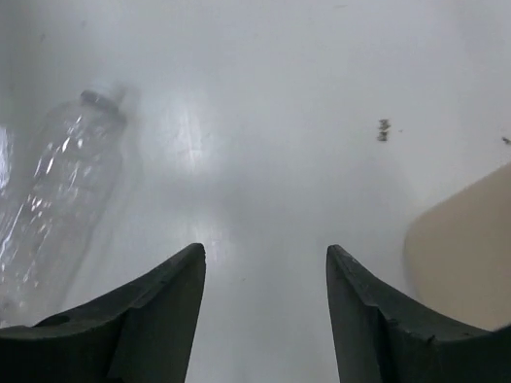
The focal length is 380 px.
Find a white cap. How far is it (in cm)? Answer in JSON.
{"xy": [109, 89], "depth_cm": 33.1}
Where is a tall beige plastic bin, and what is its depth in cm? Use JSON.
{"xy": [493, 255], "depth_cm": 26.2}
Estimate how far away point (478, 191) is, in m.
0.282
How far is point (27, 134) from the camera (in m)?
0.342
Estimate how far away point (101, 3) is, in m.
0.399
